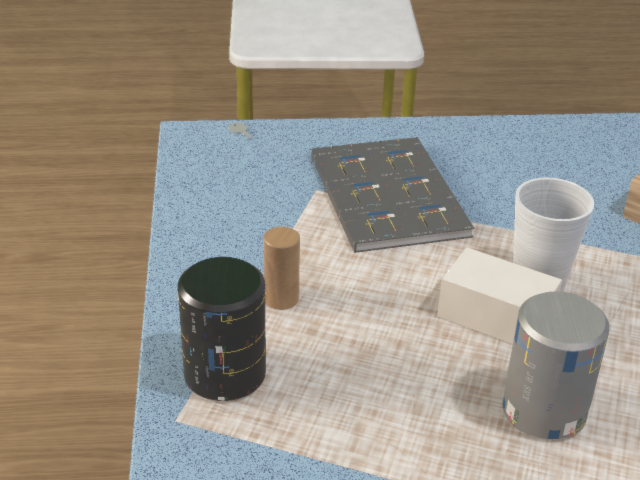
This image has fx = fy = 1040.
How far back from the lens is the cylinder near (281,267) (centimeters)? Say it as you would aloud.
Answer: Ninety-nine centimetres.
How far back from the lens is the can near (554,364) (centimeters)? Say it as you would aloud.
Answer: Eighty-four centimetres.
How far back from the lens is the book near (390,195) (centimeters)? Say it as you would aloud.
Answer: One hundred seventeen centimetres.
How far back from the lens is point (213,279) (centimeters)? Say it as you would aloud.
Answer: Eighty-eight centimetres.
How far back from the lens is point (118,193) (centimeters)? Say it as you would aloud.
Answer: Two hundred sixty-eight centimetres.
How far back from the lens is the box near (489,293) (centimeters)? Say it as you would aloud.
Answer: Ninety-seven centimetres.
